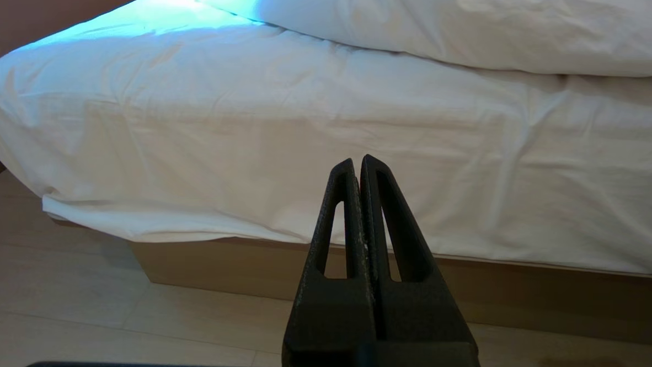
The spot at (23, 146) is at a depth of 63.7 cm.
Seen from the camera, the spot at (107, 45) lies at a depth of 65.1 cm.
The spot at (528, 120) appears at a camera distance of 44.2 cm.
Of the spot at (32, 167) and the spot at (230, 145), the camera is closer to the spot at (230, 145).
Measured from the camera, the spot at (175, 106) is 53.0 cm away.
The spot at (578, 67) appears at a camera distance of 41.0 cm.
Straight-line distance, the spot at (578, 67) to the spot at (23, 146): 85.7 cm.
